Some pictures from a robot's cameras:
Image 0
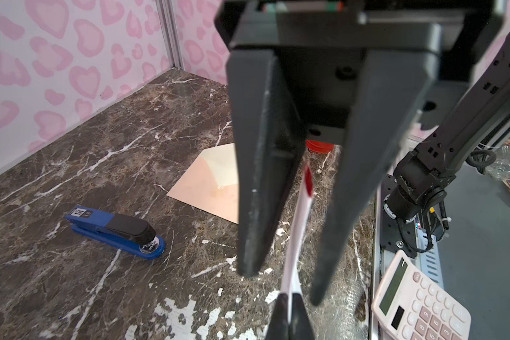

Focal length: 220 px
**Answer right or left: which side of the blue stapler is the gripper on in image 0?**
right

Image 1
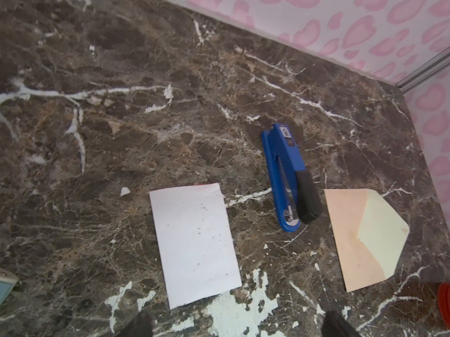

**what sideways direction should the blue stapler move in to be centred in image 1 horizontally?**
left

